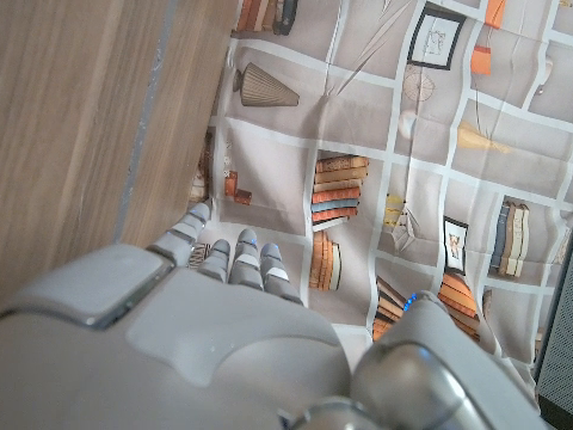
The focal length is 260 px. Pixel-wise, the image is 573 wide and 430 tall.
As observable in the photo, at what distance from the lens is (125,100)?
0.22 metres

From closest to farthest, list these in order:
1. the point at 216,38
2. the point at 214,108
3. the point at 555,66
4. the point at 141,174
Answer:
the point at 141,174 → the point at 216,38 → the point at 214,108 → the point at 555,66

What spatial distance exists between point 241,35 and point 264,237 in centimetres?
37.1

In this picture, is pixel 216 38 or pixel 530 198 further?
pixel 530 198

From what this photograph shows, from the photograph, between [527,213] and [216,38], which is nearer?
[216,38]

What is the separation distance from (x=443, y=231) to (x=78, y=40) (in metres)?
0.63

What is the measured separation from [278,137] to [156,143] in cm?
29.0

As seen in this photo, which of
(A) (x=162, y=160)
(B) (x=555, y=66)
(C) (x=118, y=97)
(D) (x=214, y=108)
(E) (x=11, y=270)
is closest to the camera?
(E) (x=11, y=270)

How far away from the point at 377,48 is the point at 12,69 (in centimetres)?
60.8

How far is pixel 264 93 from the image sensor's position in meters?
0.54

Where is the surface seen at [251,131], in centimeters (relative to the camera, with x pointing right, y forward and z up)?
(-7.2, 53.3, 15.2)

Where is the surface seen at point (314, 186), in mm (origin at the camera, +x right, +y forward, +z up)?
(58, 567, 54)

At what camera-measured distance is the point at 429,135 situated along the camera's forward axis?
1.868 feet

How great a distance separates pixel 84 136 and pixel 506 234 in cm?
79.0

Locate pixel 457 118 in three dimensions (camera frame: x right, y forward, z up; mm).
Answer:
(360, 584, 186)

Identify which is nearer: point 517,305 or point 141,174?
point 141,174

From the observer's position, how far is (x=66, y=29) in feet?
0.49

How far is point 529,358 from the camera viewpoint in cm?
64.2

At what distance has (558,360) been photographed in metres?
1.14

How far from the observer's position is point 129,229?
28.6 cm

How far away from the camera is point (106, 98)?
0.20 m

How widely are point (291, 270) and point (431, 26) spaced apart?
0.56 meters

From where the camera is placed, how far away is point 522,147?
62.2 cm
